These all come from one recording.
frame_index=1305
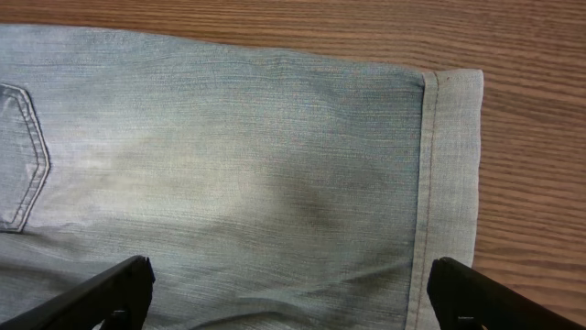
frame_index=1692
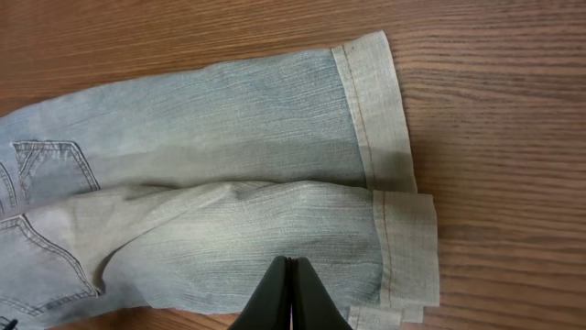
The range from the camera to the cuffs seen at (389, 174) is 20.9 cm.
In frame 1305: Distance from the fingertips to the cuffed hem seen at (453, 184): 14.6 cm.
